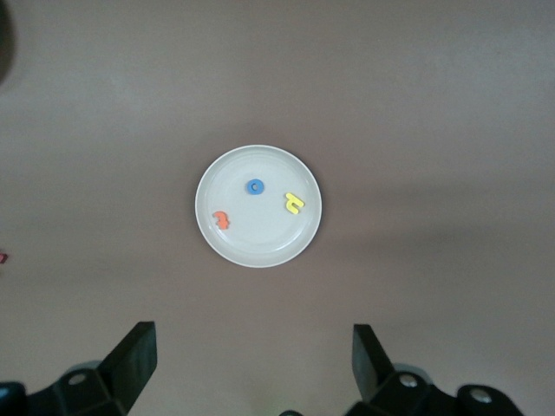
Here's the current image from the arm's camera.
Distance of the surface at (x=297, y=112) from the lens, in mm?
518
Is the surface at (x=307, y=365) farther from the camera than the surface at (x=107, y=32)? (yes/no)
yes
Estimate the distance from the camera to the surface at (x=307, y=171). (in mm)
516
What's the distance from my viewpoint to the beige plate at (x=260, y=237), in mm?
562
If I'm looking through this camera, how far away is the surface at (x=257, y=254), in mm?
563
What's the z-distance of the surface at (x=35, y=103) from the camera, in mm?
516
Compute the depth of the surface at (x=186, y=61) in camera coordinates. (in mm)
501
